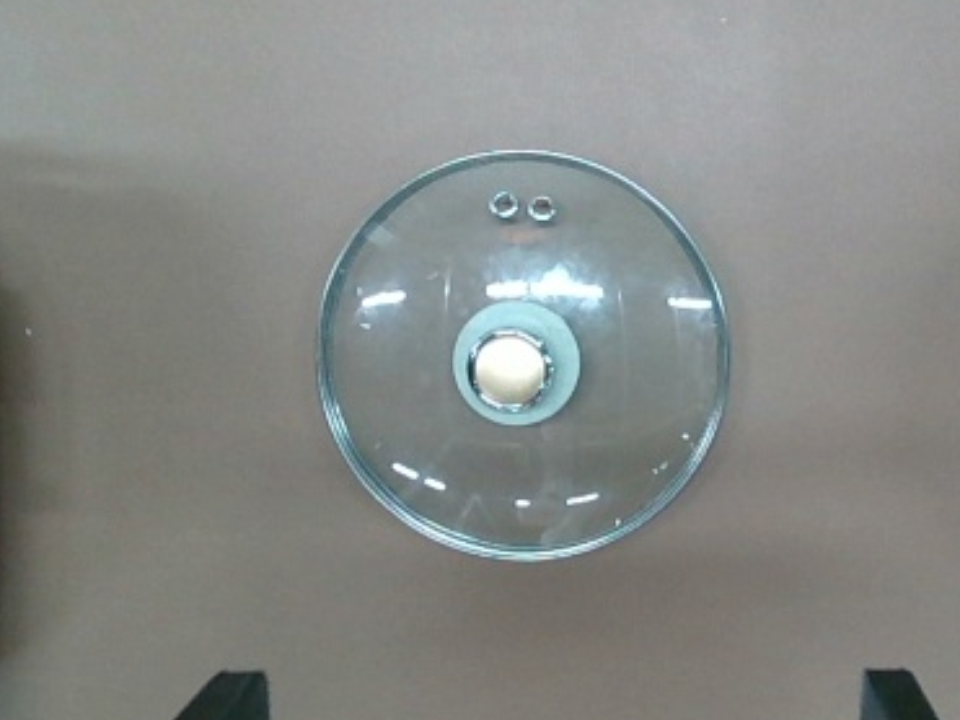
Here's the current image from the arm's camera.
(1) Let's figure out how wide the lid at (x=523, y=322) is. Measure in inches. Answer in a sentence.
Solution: The real width of the lid at (x=523, y=322) is roughly 9.3 inches.
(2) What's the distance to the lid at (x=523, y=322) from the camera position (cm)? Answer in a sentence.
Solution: The distance from the camera to the lid at (x=523, y=322) is 55.2 centimeters.
